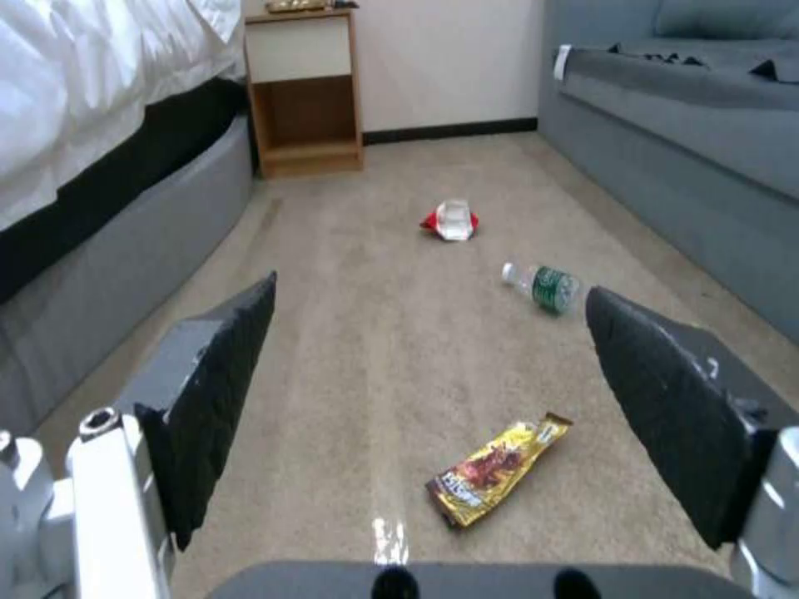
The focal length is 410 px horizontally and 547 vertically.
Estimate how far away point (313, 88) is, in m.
1.75
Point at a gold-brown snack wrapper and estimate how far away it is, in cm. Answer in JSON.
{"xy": [498, 470], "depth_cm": 56.6}
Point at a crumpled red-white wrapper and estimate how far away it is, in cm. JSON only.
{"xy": [451, 220], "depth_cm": 110.6}
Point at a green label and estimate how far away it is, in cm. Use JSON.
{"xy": [545, 288], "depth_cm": 81.2}
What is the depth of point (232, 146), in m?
1.26
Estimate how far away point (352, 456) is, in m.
0.60
